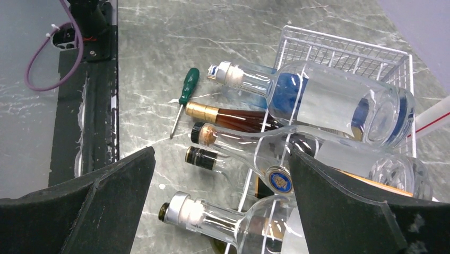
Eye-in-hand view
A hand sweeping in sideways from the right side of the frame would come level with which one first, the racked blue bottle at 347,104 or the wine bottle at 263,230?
The racked blue bottle.
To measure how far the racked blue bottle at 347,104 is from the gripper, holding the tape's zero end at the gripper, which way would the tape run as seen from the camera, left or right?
Right.
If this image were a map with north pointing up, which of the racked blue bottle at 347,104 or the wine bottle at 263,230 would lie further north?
The racked blue bottle.
